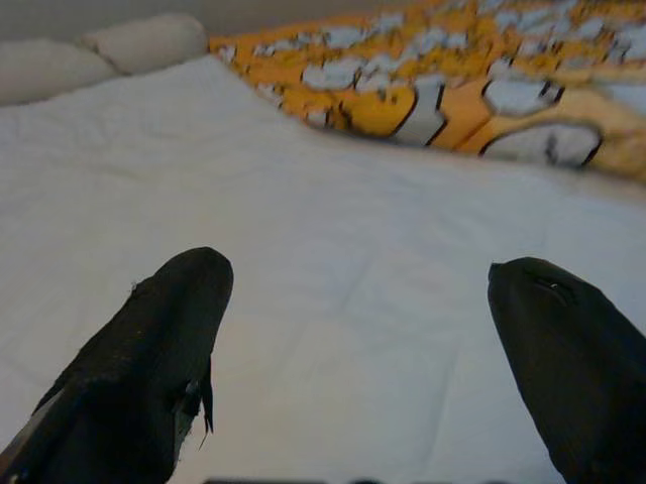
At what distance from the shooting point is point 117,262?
16.79 inches

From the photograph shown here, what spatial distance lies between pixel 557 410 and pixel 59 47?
1229 millimetres

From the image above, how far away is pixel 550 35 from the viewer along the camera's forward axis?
80.6cm

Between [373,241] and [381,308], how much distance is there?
0.084 meters

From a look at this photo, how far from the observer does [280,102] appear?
0.713 m

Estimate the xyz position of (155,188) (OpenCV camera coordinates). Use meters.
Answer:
(-0.225, -0.070, 0.543)

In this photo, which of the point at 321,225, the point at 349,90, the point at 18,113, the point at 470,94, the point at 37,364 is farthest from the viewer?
the point at 18,113

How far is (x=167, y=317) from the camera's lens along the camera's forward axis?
0.069 m

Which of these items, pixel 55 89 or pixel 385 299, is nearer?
pixel 385 299

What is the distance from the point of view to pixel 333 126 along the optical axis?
23.00 inches

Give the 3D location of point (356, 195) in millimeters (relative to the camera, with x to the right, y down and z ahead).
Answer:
(34, -53, 470)

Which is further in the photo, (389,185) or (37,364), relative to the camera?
(389,185)

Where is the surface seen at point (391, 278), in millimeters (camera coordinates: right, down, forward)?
(57, 33, 364)

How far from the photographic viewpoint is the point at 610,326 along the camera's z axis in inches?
2.64

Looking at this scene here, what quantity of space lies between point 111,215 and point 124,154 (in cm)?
18.0

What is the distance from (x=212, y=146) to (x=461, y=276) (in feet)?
1.405

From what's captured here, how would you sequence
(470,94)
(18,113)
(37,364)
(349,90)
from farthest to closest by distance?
(18,113)
(349,90)
(470,94)
(37,364)

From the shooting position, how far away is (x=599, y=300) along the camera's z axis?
72mm

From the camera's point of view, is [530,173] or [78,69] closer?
[530,173]

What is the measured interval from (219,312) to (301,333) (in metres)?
0.240

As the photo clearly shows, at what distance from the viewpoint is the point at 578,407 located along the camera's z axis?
0.221 feet

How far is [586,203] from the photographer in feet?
1.328

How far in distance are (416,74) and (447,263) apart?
467 mm
